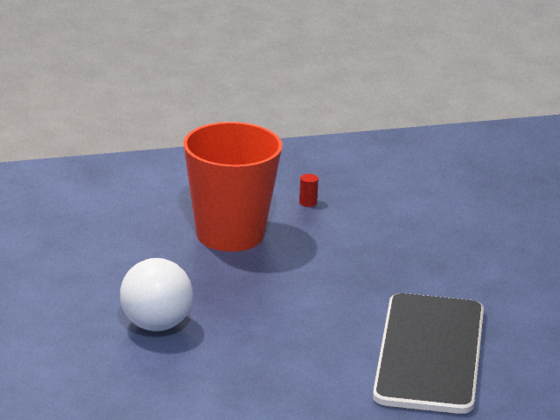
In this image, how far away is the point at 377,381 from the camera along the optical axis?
1.538 m

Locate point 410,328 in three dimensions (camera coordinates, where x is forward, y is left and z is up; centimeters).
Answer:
(160.6, -10.2, -9.3)

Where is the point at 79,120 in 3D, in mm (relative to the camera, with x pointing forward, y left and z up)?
(3744, 367, 164)

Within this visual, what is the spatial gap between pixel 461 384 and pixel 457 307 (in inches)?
4.39

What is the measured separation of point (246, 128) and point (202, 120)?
203.2 cm

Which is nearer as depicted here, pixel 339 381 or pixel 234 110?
pixel 339 381

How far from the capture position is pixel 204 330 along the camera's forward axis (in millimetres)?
1608

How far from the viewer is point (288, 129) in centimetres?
374.0

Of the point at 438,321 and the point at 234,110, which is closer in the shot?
the point at 438,321

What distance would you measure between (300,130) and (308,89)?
0.178 metres

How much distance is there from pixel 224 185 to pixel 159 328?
0.153m

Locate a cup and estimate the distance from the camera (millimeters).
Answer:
(231, 182), 1676 millimeters

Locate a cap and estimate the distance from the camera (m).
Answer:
(308,190), 1.784 m

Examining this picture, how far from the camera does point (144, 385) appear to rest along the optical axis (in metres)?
1.537

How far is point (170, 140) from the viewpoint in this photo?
12.093 ft

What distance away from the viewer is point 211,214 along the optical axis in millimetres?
1701

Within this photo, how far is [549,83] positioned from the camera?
3959 millimetres

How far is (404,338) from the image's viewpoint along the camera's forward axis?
5.225 feet

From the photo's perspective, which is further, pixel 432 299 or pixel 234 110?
pixel 234 110
